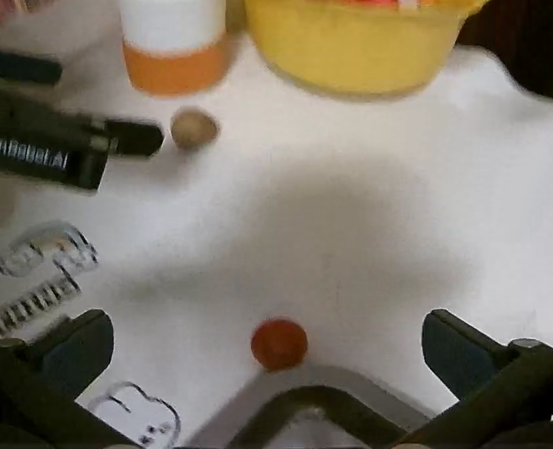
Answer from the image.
Compare the depth of the spot at (161, 398) and the spot at (151, 297); which is closer to the camera? Reply in plain English. the spot at (161, 398)
I want to know how far the spot at (151, 297) is from the spot at (40, 409). Reply in plain English. The distance is about 18.5 centimeters.
Do you think the spot at (219, 352) or the spot at (40, 409) is closer to the camera? Reply in plain English. Pretty sure it's the spot at (40, 409).
